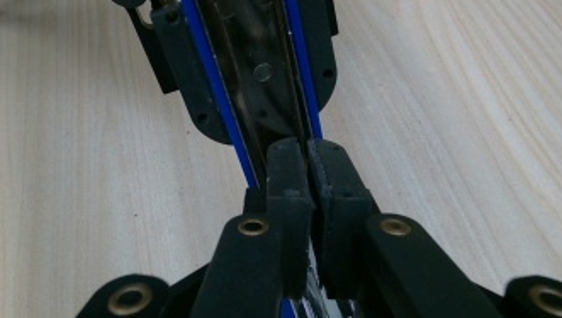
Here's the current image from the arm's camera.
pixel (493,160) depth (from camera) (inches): 7
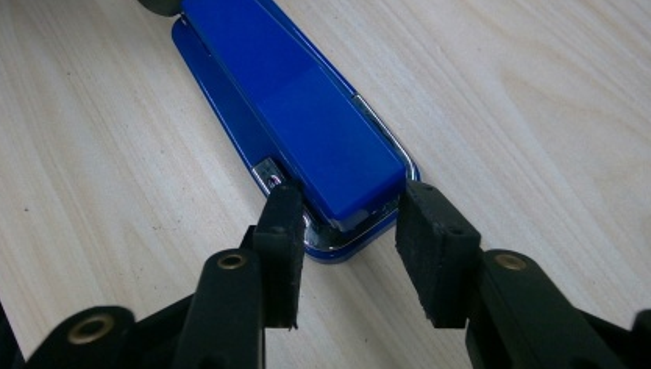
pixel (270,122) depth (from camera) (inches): 3
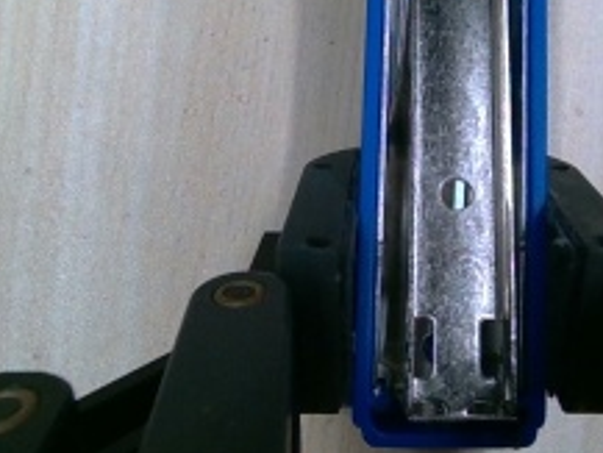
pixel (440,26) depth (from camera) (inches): 3
